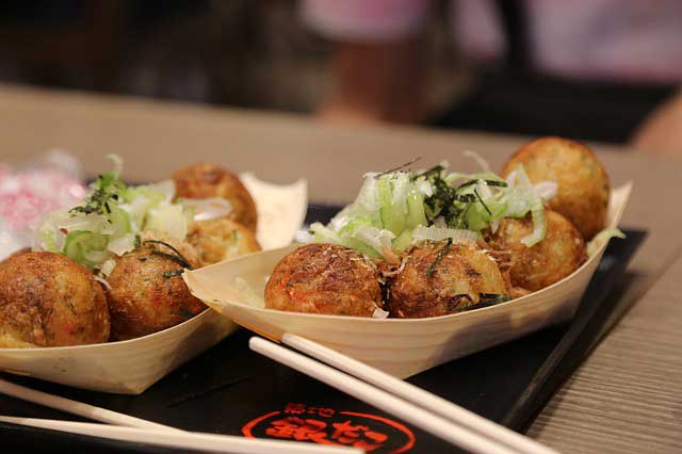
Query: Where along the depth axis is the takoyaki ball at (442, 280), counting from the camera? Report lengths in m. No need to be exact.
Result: The camera is 0.54 m from the takoyaki ball at (442, 280).
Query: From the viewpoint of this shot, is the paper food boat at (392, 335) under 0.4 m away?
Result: no
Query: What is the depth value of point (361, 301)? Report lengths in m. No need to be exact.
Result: Its depth is about 0.54 m.
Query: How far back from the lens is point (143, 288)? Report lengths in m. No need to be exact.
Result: About 0.56 m.
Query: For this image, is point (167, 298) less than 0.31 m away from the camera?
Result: no
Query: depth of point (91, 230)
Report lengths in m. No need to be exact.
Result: It's about 0.57 m away.
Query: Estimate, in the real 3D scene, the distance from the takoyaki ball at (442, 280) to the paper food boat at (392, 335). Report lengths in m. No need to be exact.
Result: Roughly 0.03 m.
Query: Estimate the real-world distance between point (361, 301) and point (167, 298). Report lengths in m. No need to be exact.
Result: roughly 0.08 m
